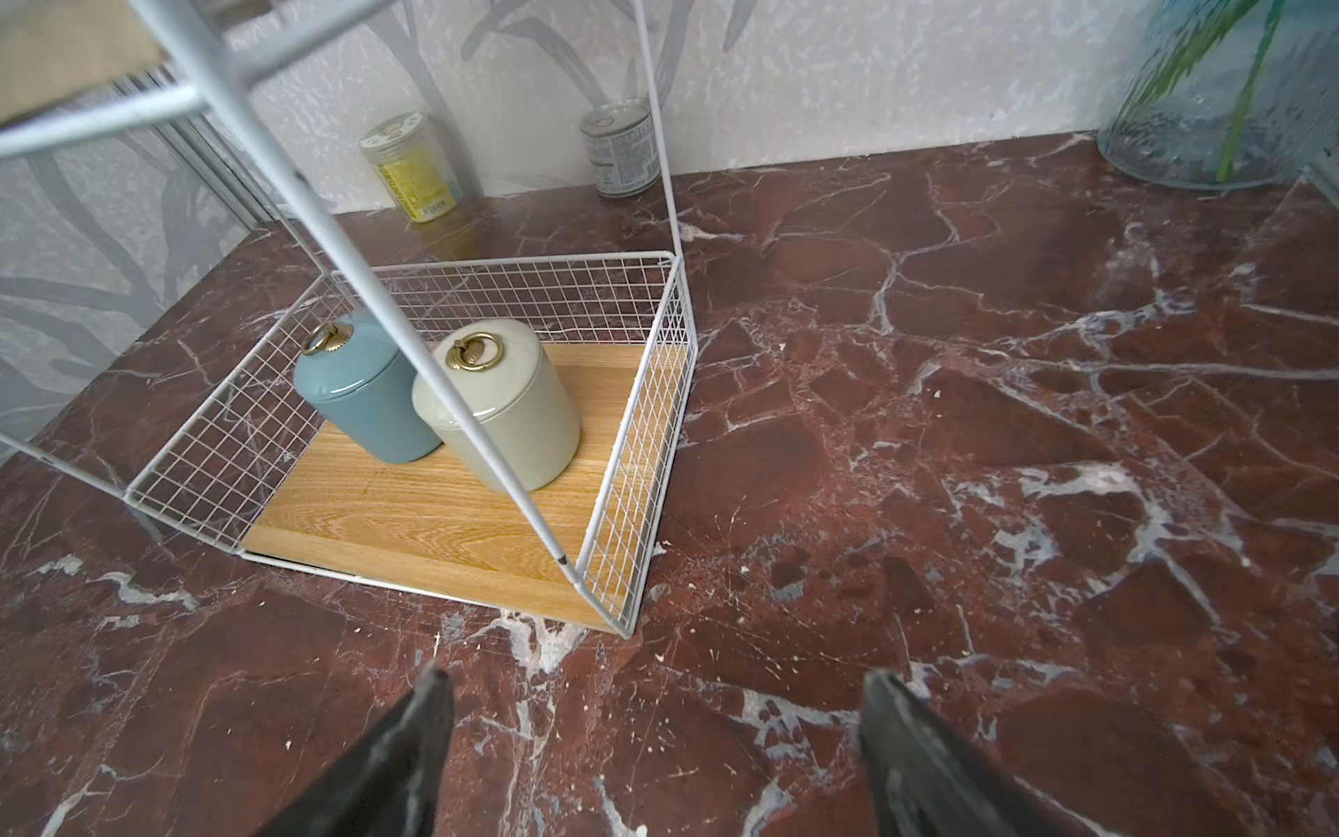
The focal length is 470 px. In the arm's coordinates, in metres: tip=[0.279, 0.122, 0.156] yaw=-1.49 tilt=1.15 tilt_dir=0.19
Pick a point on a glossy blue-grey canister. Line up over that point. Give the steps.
Glossy blue-grey canister: at (351, 376)
Where the gripper would land: (734, 764)
Offset right in the picture ≈ -0.205 m
Offset up in the picture ≈ 0.179 m
Picture right, in the arm's axes = (cos(yaw), sin(yaw)) = (cos(-1.49), sin(-1.49)) = (0.081, -0.997)
Picture up, in the arm's axes = (-sin(yaw), cos(yaw)) = (0.997, 0.081)
Move = offset right × picture right + offset up × picture up = -0.205 × (0.081, -0.997) + 0.179 × (0.997, 0.081) = (0.162, 0.219) m
New position = tip + move = (0.279, 0.122) + (0.162, 0.219) = (0.441, 0.341) m
Distance to move = √(0.162² + 0.219²) = 0.272 m
Lined up to begin with (within 0.02 m)? 0.272 ≥ 0.02, so no
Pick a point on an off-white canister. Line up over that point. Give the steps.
Off-white canister: at (490, 356)
Where the gripper would land: (734, 764)
Offset right in the picture ≈ -0.104 m
Offset up in the picture ≈ 0.164 m
Picture right, in the arm's axes = (cos(yaw), sin(yaw)) = (cos(-1.49), sin(-1.49)) = (0.081, -0.997)
Picture up, in the arm's axes = (-sin(yaw), cos(yaw)) = (0.997, 0.081)
Move = offset right × picture right + offset up × picture up = -0.104 × (0.081, -0.997) + 0.164 × (0.997, 0.081) = (0.155, 0.117) m
New position = tip + move = (0.279, 0.122) + (0.155, 0.117) = (0.434, 0.239) m
Distance to move = √(0.155² + 0.117²) = 0.194 m
Lined up to begin with (within 0.02 m)? 0.194 ≥ 0.02, so no
